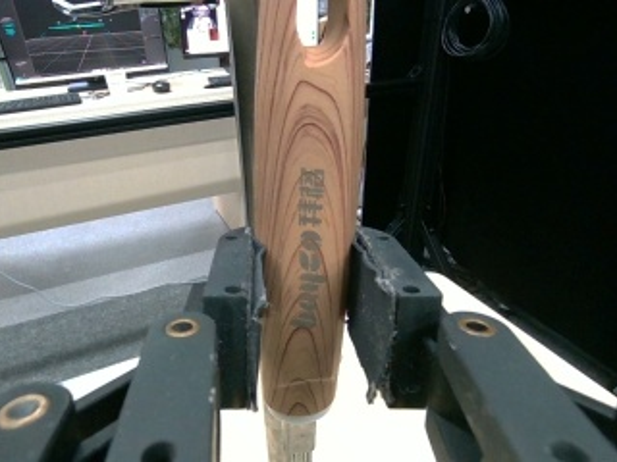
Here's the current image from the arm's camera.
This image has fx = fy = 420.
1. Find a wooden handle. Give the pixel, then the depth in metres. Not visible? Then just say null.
(305, 203), 0.10 meters
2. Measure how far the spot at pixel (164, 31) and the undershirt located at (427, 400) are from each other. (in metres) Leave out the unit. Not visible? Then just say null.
null
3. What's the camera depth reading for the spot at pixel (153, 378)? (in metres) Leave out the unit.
0.06
